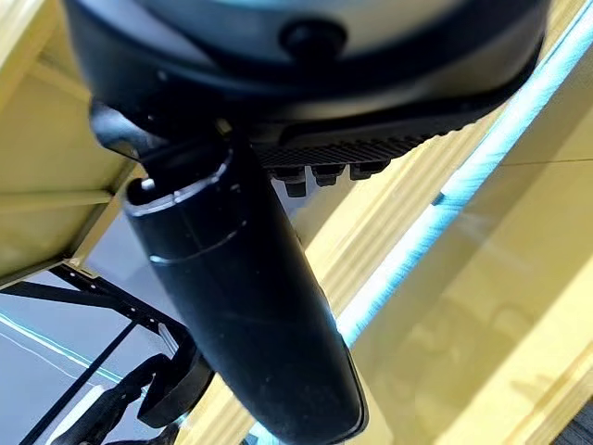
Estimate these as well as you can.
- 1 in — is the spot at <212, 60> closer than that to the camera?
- No
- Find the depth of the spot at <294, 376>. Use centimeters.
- 6.5 cm
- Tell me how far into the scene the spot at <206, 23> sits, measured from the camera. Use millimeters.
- 40 mm
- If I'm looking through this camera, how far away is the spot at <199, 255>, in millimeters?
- 53 mm
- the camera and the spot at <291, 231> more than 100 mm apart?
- No
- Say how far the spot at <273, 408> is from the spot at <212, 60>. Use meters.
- 0.074 m
